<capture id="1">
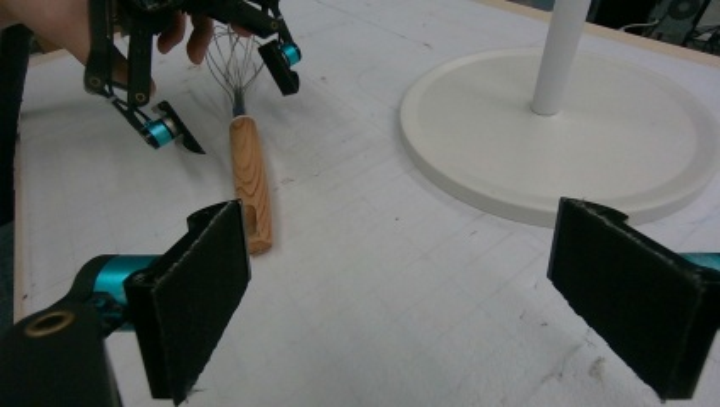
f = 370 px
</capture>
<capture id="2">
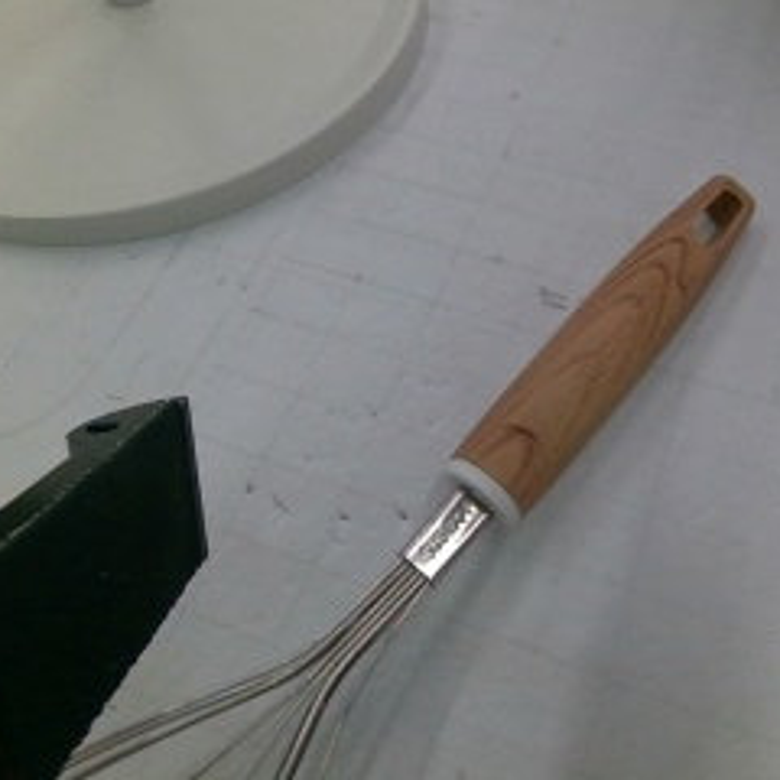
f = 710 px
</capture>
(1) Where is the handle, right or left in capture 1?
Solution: left
